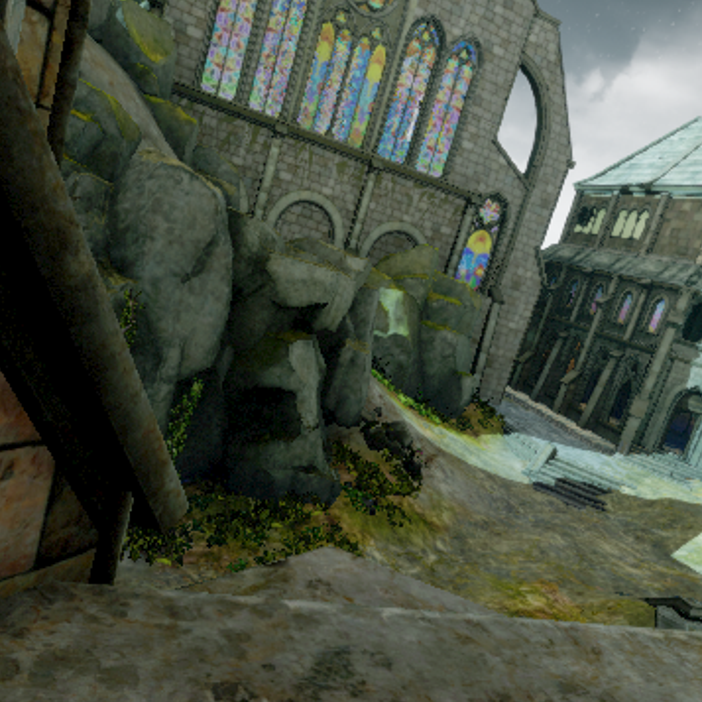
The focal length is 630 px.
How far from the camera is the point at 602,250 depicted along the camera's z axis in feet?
133

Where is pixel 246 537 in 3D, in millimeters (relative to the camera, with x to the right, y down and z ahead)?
(-2538, 4639, 15305)

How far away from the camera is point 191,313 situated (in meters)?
15.8

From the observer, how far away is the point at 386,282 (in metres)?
29.4

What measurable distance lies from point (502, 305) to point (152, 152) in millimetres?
24162

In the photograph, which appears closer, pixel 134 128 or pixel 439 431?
pixel 134 128

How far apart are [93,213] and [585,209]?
121 ft

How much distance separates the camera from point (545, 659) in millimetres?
2469

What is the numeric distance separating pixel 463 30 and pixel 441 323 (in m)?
14.4

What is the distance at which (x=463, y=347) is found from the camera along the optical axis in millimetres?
31201

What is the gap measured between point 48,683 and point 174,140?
2529cm

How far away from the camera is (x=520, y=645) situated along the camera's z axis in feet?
8.25

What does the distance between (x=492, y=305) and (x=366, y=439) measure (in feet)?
52.2

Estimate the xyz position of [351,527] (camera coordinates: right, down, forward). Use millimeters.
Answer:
(30, 5008, 17396)

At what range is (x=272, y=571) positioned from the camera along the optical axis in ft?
8.44

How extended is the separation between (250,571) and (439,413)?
2751cm

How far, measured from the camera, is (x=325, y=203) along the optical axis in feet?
102

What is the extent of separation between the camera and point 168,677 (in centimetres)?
181

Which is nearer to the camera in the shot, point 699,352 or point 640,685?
point 640,685

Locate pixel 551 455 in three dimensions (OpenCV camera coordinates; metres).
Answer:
(9.16, 4.81, 28.20)

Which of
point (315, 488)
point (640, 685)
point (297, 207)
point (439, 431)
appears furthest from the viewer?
point (297, 207)

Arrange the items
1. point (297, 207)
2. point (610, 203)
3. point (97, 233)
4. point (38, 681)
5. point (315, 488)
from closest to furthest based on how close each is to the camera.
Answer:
point (38, 681), point (97, 233), point (315, 488), point (297, 207), point (610, 203)
